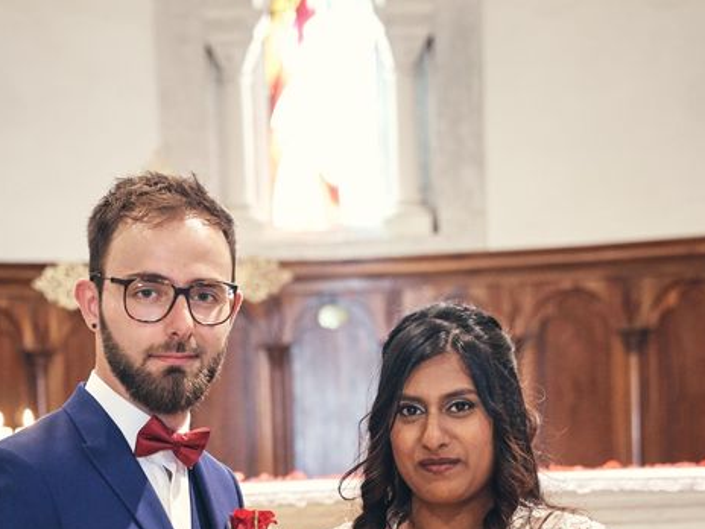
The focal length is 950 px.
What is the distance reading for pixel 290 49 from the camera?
6555 millimetres

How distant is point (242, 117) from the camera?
621 centimetres

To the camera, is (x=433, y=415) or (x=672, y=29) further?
(x=672, y=29)

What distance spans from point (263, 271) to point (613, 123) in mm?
2375

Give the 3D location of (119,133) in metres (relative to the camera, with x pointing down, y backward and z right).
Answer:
(-0.83, -5.88, -1.47)

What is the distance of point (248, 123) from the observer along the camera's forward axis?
20.7ft

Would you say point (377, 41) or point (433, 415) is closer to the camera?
point (433, 415)

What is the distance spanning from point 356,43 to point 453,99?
934 mm

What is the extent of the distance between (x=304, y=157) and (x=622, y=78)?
6.98 feet

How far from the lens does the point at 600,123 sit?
6015 millimetres

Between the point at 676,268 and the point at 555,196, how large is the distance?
2.81 feet

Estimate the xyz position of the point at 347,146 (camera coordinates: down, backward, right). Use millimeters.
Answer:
(-815, -6544, -37)

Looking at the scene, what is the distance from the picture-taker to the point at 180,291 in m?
1.69

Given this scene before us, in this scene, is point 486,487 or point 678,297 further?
point 678,297

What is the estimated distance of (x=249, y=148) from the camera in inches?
250

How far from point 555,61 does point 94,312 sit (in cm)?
481

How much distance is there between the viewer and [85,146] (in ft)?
19.1

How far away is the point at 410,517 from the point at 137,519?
2.25ft

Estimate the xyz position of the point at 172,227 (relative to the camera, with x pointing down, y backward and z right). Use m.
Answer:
(-0.07, -1.72, -0.33)

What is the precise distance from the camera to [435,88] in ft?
20.1

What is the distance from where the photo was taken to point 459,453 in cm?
196
